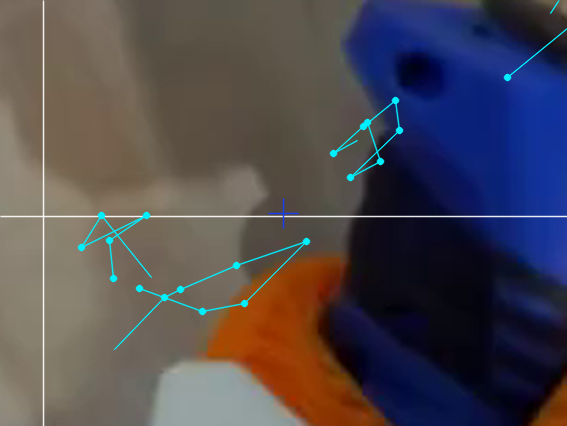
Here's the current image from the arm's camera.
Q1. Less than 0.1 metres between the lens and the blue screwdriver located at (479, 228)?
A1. no

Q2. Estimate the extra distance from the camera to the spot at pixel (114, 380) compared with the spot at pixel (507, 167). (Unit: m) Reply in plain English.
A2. The range offset of the spot at pixel (114, 380) beyond the spot at pixel (507, 167) is 0.090 metres.

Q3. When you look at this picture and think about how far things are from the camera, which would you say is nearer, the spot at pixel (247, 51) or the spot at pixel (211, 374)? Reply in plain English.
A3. Between the spot at pixel (247, 51) and the spot at pixel (211, 374), the one closer to the camera is the spot at pixel (211, 374).

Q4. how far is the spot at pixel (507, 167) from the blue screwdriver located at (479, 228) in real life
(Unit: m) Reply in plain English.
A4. The direct distance between the blue screwdriver located at (479, 228) and the spot at pixel (507, 167) works out to 0.011 metres.

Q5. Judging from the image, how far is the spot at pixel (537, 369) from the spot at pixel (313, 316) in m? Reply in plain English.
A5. The vector from the spot at pixel (537, 369) to the spot at pixel (313, 316) has a length of 0.040 metres.

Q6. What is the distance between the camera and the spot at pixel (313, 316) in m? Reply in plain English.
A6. The distance from the camera to the spot at pixel (313, 316) is 0.176 metres.

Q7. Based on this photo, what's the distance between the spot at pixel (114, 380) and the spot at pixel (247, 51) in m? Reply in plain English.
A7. As the crow flies, the spot at pixel (114, 380) to the spot at pixel (247, 51) is 0.086 metres.

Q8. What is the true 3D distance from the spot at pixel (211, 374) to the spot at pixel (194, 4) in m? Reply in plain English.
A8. A straight line from the spot at pixel (211, 374) to the spot at pixel (194, 4) would be 0.081 metres long.

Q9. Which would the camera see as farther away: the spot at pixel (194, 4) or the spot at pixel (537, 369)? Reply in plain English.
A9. Between the spot at pixel (194, 4) and the spot at pixel (537, 369), the greater distance from the camera belongs to the spot at pixel (194, 4).

